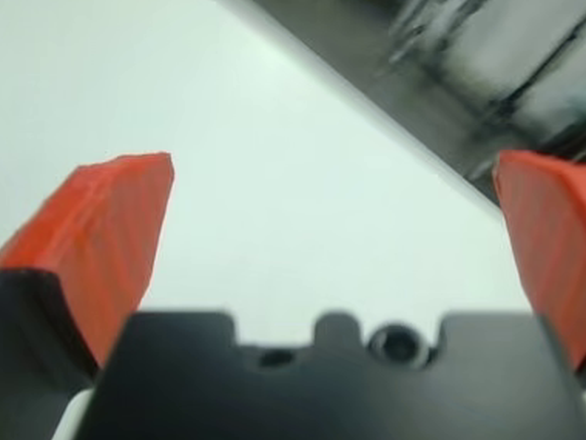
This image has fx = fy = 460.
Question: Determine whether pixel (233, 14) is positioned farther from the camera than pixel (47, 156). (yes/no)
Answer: yes

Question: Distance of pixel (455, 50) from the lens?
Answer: 2908 mm

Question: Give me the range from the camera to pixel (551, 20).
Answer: 2550 mm

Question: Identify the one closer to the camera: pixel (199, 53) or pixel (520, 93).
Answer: pixel (199, 53)

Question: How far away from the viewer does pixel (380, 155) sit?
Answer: 527 mm

